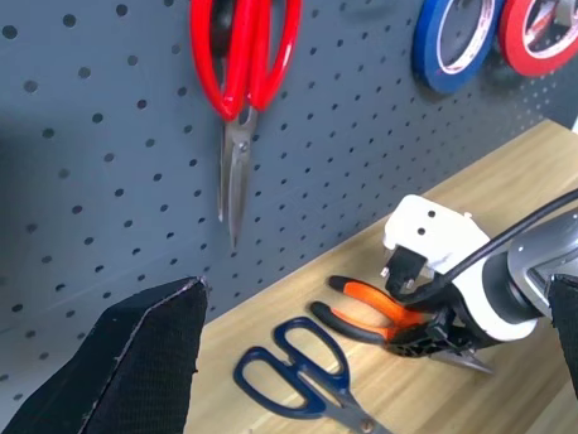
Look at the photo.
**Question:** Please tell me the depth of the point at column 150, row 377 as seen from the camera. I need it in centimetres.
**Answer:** 7.5 centimetres

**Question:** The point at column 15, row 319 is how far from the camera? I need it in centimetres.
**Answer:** 31.9 centimetres

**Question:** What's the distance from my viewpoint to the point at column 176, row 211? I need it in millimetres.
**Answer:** 355 millimetres

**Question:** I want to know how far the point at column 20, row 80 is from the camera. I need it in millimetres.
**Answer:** 248 millimetres

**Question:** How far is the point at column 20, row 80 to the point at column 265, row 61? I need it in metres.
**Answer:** 0.120 metres

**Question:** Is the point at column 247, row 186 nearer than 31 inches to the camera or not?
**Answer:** Yes

